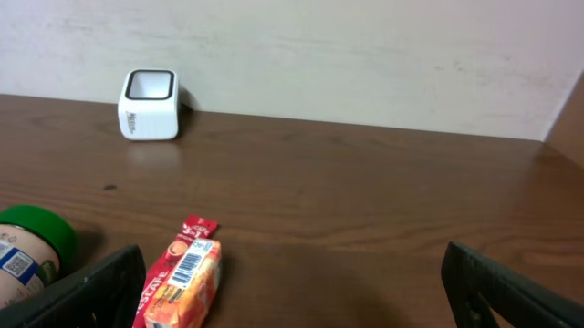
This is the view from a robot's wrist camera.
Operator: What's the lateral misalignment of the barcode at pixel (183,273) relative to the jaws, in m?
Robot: Laterally, the barcode at pixel (183,273) lies away from the gripper tips by 0.076 m left.
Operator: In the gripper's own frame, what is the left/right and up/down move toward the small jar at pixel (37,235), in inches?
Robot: The in-plane displacement from the gripper axis to the small jar at pixel (37,235) amounts to 7.6 in left and 2.9 in down.
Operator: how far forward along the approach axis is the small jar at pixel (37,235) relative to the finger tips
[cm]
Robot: Measured along the approach axis, the fingertips are short of the small jar at pixel (37,235) by 10.7 cm.
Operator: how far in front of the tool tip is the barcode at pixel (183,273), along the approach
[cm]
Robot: Along where the gripper points, the separation between its tips and the barcode at pixel (183,273) is 8.6 cm.
